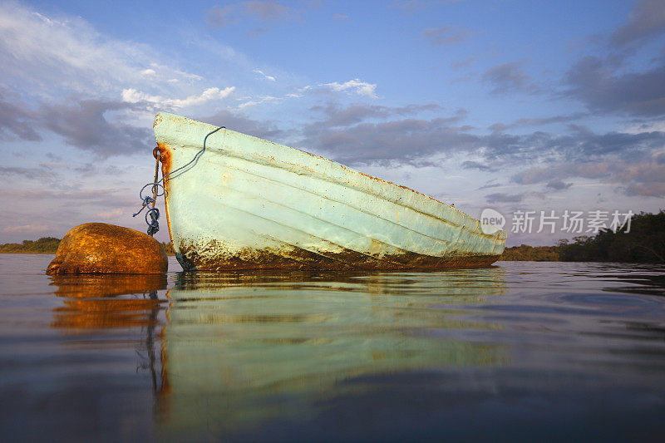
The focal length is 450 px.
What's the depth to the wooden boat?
327 centimetres
